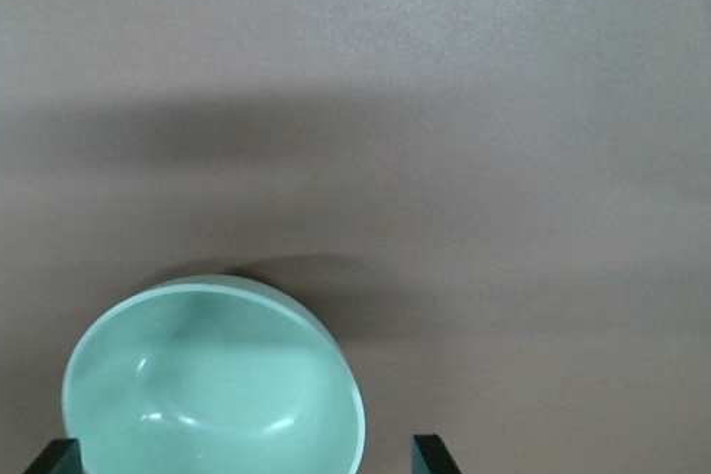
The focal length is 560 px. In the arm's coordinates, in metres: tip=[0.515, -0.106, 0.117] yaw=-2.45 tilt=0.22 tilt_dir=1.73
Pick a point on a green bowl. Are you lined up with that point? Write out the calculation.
Green bowl: at (213, 405)
Going straight down, the gripper lands at: (288, 286)
Gap right in the picture ≈ -0.040 m
Gap up in the picture ≈ -0.067 m
Picture right, in the arm's axes = (cos(yaw), sin(yaw)) = (cos(-2.45), sin(-2.45)) = (-0.770, -0.638)
Picture up, in the arm's axes = (-sin(yaw), cos(yaw)) = (0.638, -0.770)
Move = gap right * picture right + gap up * picture up = -0.040 * (-0.770, -0.638) + (-0.067) * (0.638, -0.770) = (-0.012, 0.077) m
Target = tip + move = (0.515, -0.106) + (-0.012, 0.077) = (0.503, -0.029) m
Distance to move = sqrt((-0.012)^2 + 0.077^2) = 0.078 m
Lined up (within 0.02 m)? 0.078 >= 0.02, so no
